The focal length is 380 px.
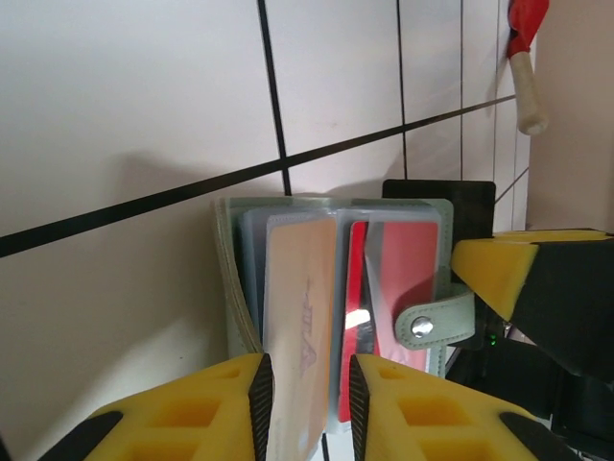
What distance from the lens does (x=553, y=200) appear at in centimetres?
56.4

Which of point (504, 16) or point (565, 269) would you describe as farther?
point (504, 16)

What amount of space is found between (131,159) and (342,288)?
3.56 inches

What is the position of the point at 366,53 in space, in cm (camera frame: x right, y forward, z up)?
(2.7, 17.0, 8.1)

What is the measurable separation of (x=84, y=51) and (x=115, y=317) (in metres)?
0.062

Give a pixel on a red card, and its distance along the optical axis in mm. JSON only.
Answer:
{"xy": [408, 269], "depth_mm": 170}

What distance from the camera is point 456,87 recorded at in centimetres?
26.5

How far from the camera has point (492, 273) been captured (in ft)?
0.548

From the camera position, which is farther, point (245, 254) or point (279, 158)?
point (279, 158)

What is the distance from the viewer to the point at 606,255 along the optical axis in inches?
5.74

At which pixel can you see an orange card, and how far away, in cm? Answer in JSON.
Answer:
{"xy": [299, 288], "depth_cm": 12.1}

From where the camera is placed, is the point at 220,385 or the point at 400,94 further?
the point at 400,94

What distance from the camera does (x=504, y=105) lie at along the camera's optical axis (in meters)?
0.377

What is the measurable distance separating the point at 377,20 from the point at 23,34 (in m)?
0.147

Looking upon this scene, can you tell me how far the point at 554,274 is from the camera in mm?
153

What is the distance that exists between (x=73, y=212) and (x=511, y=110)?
0.442 m

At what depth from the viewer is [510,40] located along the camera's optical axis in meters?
0.368

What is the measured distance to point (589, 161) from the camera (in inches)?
20.59

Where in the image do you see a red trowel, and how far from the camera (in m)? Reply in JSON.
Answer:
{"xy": [526, 58], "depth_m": 0.345}

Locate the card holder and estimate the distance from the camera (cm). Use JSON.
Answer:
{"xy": [230, 288], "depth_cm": 11.1}

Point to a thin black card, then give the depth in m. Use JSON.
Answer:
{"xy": [438, 189], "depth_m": 0.186}

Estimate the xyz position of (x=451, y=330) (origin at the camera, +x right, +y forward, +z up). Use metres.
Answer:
(0.068, 0.175, -0.045)
